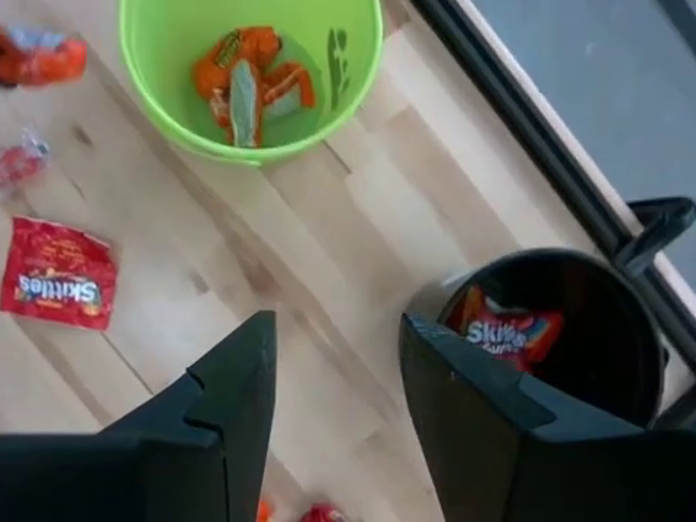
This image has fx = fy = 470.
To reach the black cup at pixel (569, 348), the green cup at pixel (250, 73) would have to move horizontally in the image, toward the right.
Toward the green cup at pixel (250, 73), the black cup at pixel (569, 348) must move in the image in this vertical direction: up.
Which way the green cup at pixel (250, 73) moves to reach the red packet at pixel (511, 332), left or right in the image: right.
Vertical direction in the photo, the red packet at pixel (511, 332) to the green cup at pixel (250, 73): up.
